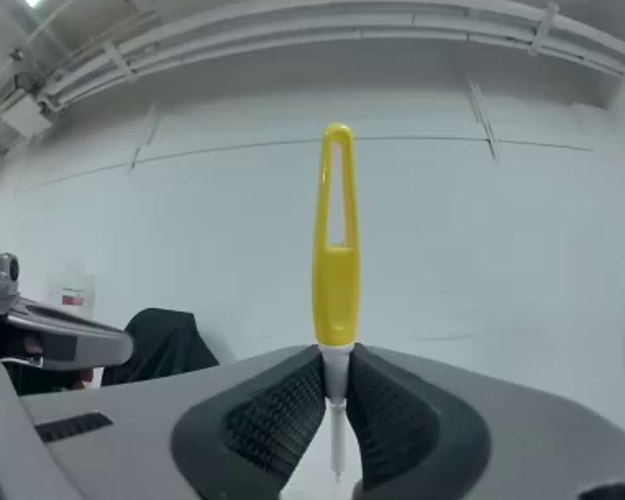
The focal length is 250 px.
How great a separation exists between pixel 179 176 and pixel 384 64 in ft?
5.65

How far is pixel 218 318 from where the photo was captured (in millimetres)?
1285

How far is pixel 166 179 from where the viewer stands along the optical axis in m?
1.63

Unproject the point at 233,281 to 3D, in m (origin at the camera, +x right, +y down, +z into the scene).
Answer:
(-0.423, 0.171, 1.319)

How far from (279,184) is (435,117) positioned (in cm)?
106.9

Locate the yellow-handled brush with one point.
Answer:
(337,235)

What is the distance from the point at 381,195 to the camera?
4.129ft

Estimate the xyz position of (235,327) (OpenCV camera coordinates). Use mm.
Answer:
(-398, 400, 1255)

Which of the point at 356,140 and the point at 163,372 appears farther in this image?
the point at 356,140

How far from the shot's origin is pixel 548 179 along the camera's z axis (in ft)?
3.44

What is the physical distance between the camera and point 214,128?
1.65 m

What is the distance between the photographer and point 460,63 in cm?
137.4

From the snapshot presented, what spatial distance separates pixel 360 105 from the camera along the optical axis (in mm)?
1438

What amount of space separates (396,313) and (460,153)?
979mm

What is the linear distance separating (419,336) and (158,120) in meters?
2.54

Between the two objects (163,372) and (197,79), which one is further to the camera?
(197,79)

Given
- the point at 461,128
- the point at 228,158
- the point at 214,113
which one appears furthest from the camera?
the point at 214,113

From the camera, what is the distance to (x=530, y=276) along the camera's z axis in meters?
0.98
